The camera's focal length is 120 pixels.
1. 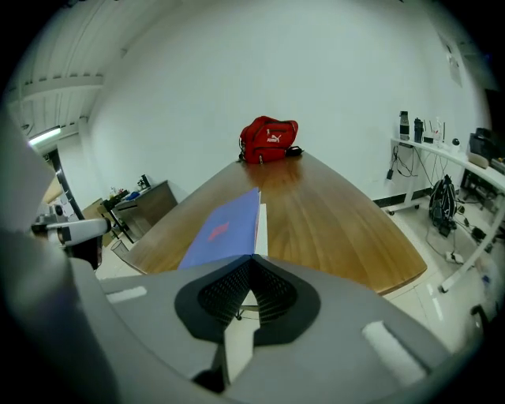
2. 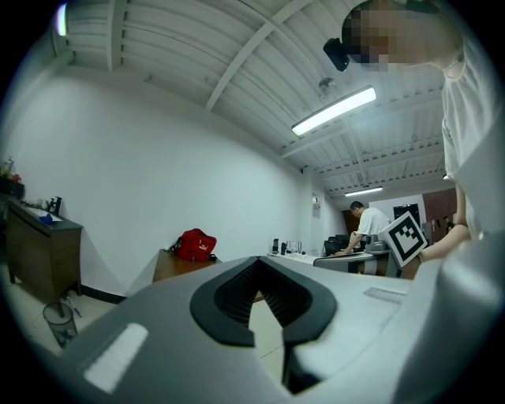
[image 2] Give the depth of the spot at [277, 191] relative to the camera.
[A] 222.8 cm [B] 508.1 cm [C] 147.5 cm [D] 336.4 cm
A
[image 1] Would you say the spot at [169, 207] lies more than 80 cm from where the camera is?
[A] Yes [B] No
A
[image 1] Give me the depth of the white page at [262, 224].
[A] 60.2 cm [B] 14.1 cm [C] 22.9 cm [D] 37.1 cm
C
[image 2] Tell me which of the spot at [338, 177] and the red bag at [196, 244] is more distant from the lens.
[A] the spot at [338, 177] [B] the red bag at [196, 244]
A
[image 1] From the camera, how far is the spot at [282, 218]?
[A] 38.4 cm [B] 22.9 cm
B
